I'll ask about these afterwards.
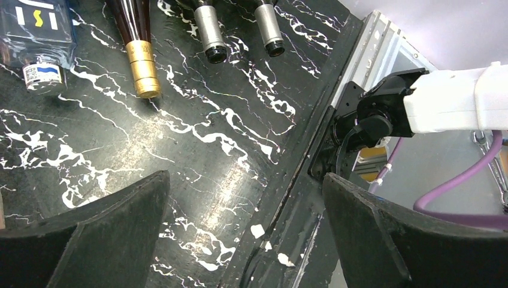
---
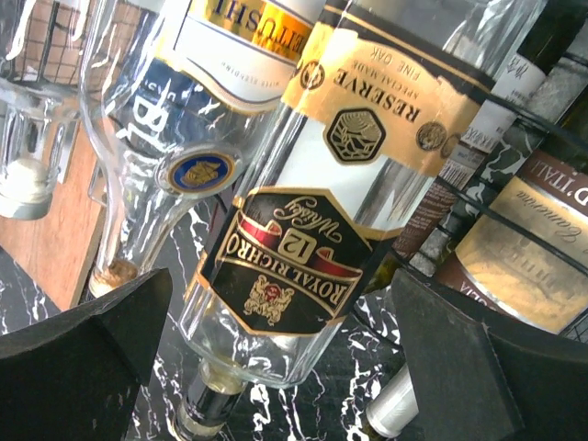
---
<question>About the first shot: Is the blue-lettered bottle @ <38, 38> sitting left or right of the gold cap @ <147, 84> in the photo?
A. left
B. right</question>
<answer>A</answer>
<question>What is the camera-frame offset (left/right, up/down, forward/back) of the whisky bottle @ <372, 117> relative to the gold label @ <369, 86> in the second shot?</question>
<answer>Right: 2 mm, down: 9 mm, forward: 4 mm</answer>
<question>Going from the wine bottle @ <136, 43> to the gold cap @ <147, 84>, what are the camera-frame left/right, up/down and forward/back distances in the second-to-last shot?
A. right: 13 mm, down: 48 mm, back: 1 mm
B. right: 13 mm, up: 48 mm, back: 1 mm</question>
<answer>A</answer>
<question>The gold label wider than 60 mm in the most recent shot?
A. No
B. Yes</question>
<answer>A</answer>
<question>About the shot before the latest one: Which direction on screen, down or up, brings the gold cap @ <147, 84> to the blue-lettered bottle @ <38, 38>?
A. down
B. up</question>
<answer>B</answer>
